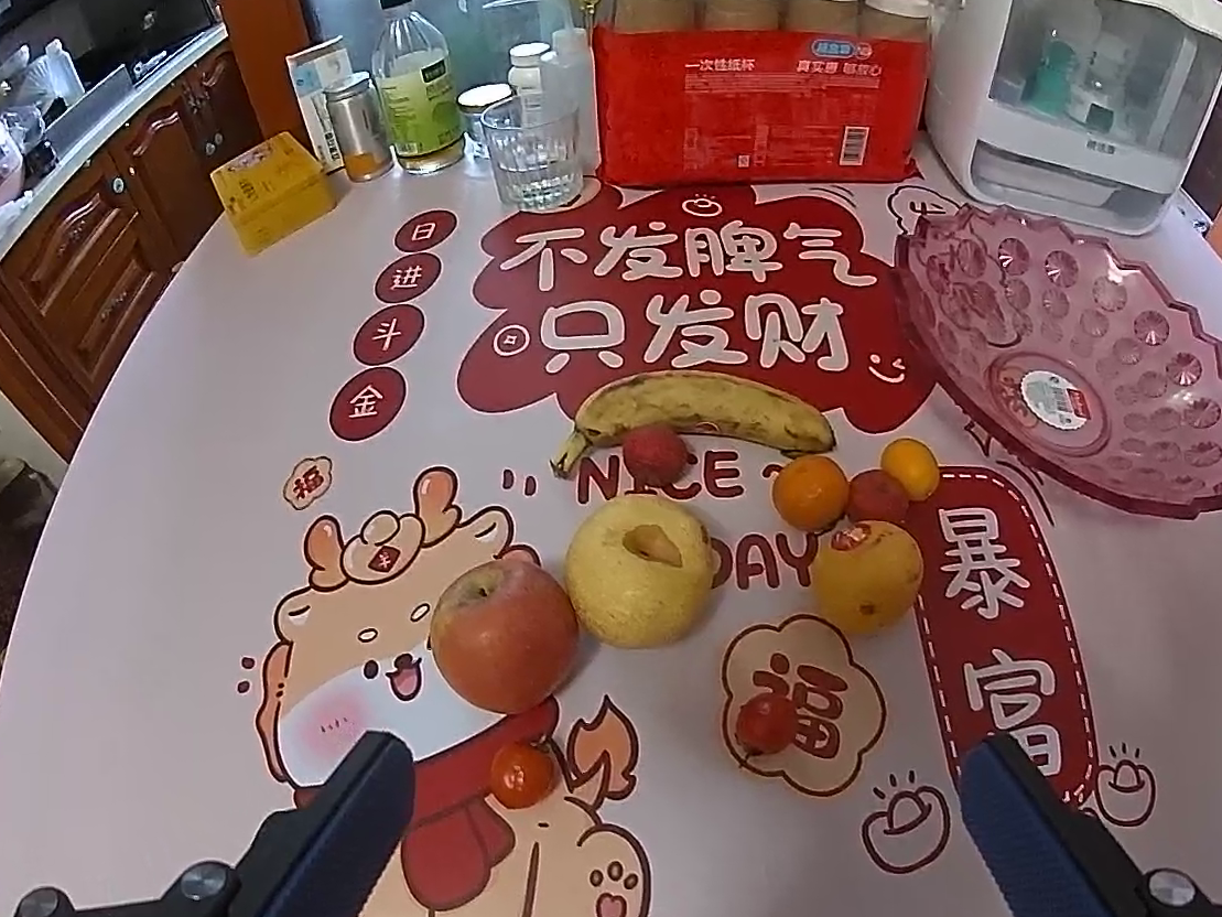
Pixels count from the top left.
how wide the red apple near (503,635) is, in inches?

Around 2.6in across.

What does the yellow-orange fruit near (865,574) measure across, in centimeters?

That'd be about 5.4cm.

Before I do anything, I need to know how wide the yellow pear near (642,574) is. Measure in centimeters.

Probably around 6.7cm.

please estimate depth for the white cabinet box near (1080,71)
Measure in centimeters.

It's roughly 40.4cm from the lens.

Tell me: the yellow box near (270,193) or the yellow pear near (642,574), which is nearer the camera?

Pretty sure it's the yellow pear.

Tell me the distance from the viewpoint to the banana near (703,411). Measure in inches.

I'd estimate 14.6in.

